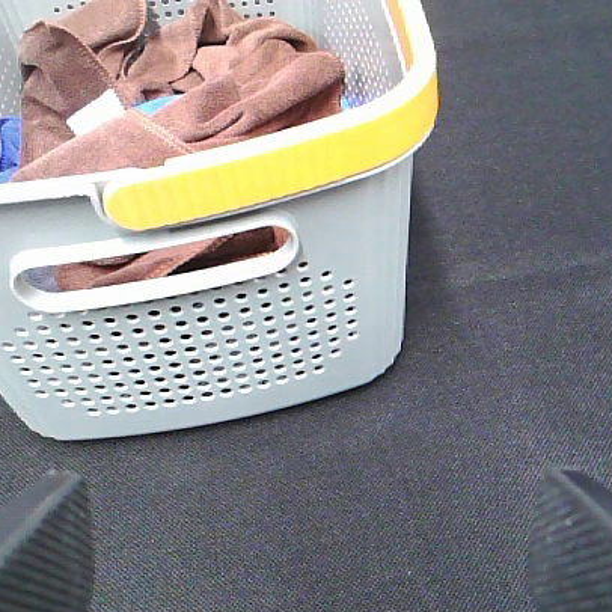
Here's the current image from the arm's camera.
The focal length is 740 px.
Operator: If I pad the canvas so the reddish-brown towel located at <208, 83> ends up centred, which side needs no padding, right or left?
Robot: right
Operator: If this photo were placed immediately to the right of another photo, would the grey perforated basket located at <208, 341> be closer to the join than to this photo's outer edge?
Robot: yes
